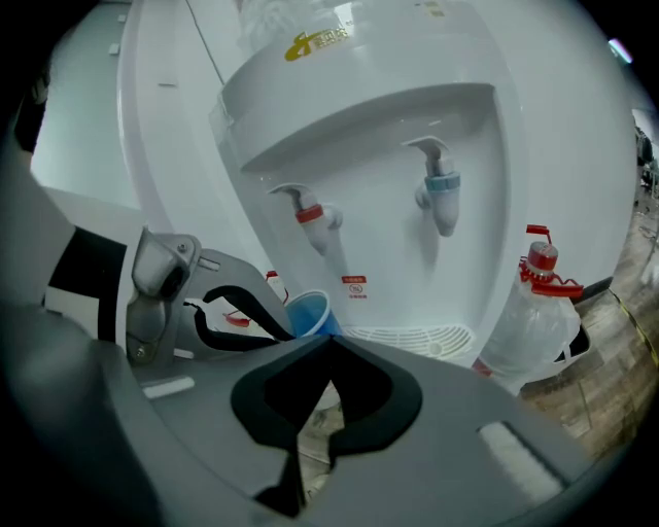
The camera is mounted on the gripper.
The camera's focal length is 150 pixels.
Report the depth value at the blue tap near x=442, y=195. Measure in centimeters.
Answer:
8.7 cm
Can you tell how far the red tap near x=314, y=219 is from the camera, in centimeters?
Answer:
12.8 cm
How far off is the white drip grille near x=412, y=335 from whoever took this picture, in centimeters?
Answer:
21.4 cm
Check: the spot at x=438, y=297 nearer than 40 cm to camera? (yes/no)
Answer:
yes
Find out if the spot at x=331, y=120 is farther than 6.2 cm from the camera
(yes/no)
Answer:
yes
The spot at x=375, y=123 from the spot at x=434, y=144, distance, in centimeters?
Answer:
6.2 cm
